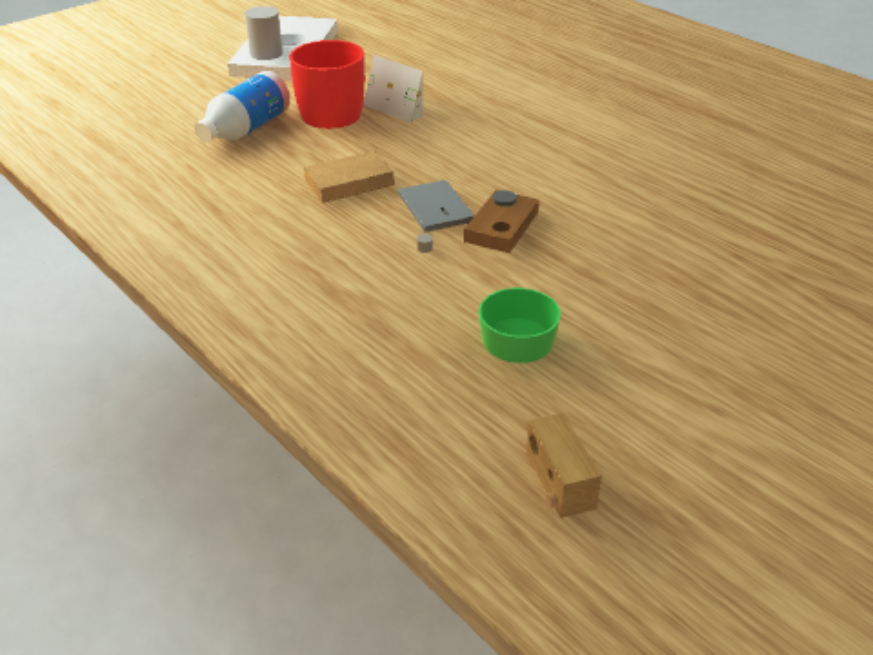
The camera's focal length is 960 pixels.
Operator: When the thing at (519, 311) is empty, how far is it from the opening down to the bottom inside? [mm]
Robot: 36
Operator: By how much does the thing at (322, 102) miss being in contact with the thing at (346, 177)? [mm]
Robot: 117
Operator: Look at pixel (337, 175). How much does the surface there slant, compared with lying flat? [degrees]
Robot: 2
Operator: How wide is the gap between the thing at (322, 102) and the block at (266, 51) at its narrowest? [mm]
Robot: 80
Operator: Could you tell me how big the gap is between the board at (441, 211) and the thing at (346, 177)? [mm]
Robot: 24
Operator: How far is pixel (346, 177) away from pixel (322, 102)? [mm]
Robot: 179
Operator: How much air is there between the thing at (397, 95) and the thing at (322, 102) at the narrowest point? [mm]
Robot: 12
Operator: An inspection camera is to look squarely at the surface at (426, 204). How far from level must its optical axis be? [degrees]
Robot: 90
